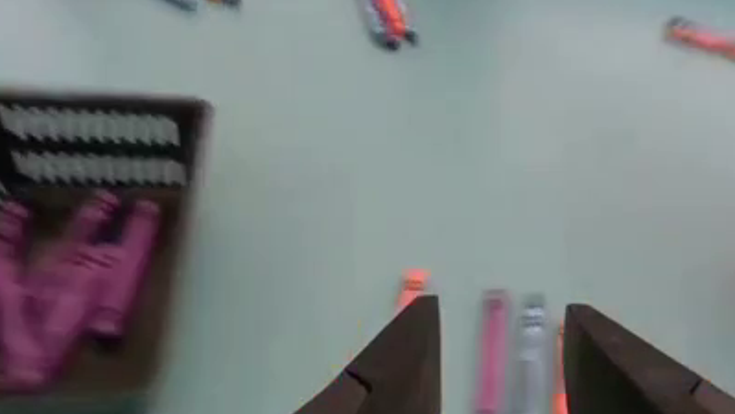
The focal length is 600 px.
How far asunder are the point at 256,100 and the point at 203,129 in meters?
0.110

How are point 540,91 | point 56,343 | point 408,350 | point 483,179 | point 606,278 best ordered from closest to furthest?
point 408,350 < point 56,343 < point 606,278 < point 483,179 < point 540,91

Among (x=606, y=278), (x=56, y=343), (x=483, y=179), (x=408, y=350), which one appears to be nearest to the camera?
(x=408, y=350)

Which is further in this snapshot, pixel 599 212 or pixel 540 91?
pixel 540 91

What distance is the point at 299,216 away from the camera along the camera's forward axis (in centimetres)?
33.6

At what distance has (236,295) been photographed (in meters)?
0.299

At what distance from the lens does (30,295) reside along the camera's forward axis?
28.0cm

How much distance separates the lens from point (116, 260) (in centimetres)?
29.7

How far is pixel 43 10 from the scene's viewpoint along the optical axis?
0.443 meters

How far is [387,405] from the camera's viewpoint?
0.221ft

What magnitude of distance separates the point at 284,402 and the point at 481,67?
11.60 inches

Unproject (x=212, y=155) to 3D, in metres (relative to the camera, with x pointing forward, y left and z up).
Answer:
(0.365, 0.088, 0.030)

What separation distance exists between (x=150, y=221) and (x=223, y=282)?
0.049 m

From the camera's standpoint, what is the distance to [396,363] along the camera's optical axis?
79 mm

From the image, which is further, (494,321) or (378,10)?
(378,10)

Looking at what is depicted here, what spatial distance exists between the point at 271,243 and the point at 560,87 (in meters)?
0.257

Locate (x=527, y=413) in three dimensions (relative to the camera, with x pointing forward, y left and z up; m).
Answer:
(0.258, -0.072, -0.093)

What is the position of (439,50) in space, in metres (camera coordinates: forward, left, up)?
(0.460, -0.056, 0.120)

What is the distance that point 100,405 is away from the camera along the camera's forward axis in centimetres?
23.2

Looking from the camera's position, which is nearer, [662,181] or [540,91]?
[662,181]

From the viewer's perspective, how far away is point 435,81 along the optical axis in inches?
16.98

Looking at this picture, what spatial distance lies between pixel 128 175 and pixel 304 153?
96mm

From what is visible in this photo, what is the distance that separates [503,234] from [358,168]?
9.6cm
